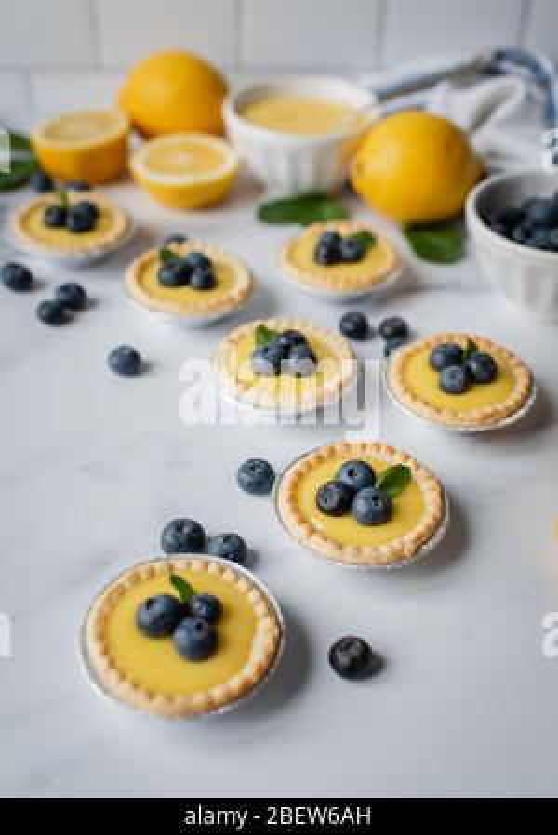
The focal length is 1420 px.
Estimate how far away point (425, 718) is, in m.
0.595
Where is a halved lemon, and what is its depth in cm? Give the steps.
Position in the image: (185, 170)
Endpoints: (131, 166), (237, 172)
Span in the image = √((237 − 131)² + (172 − 166)²) = 106 px
True span ≈ 6.6 cm
Depth = focal length × true span / span in the image = 1420 × 6.6 / 106 = 88.4 cm
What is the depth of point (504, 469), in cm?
69.9
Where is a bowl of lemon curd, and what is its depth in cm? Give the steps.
Position in the image: (298, 131)
Endpoints: (229, 136), (374, 118)
Span in the image = √((374 − 229)² + (136 − 118)²) = 146 px
True span ≈ 9.2 cm
Depth = focal length × true span / span in the image = 1420 × 9.2 / 146 = 89.5 cm
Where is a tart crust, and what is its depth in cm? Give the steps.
Position in the image: (201, 698)
Endpoints: (86, 644), (281, 640)
Span in the image = √((281 − 86)² + (644 − 640)²) = 195 px
True span ≈ 8.1 cm
Depth = focal length × true span / span in the image = 1420 × 8.1 / 195 = 59.0 cm
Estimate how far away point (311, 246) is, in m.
0.827
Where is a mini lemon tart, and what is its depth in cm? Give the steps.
Position in the image: (159, 653)
Endpoints: (82, 649), (281, 627)
Span in the image = √((281 − 82)² + (649 − 627)²) = 200 px
True span ≈ 8.4 cm
Depth = focal length × true span / span in the image = 1420 × 8.4 / 200 = 59.6 cm
